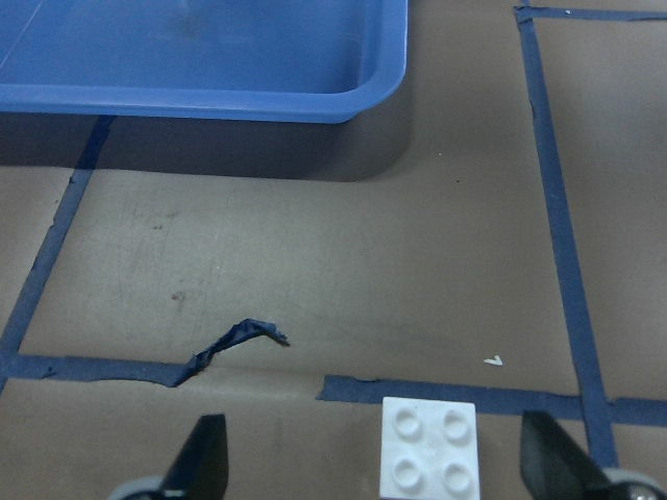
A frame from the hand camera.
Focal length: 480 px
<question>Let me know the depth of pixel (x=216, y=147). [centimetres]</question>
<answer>approximately 25.7 centimetres</answer>
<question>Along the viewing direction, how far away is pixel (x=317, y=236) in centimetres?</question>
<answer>approximately 22.7 centimetres</answer>
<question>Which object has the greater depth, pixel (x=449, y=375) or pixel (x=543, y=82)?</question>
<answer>pixel (x=543, y=82)</answer>
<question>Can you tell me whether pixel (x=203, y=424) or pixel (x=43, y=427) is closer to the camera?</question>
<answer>pixel (x=203, y=424)</answer>
